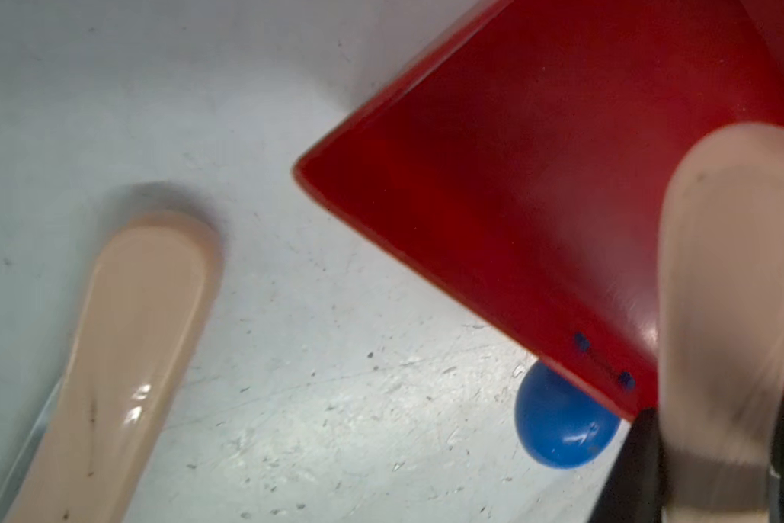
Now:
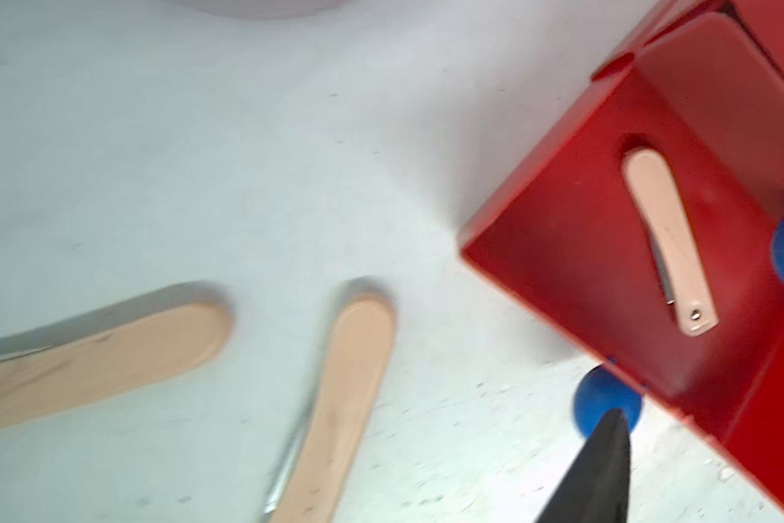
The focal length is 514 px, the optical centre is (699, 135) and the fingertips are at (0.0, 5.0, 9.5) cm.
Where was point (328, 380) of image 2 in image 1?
[86, 350]
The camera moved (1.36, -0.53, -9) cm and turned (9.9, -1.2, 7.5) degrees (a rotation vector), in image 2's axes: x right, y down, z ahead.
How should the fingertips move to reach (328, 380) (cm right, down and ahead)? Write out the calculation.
In image 1: (86, 350)
Lens distortion: small
With the camera's turn undone = (86, 350) rotated by (-9.9, 1.2, -7.5) degrees = (89, 544)
Parallax in x = 89 - 328 = -239 px
Pixels from centre = 89 - 699 = -610 px
Depth = (focal length · move right - pixels from centre · move ahead) / parallax = (514 · 1.36 - (-610) · (-9)) / (-239) = (699.04 - 5490) / (-239) = -4790.96 / (-239) = 20.0 cm
Right of the camera ≈ -14.5 cm
Down from the camera ≈ 9.0 cm
Offset = (right, down, depth) - fingertips = (-14.5, 9.0, 20.0) - (0.0, 5.0, 9.5) = (-14.5, 4.0, 10.5) cm
Is that point where the fingertips would close? no
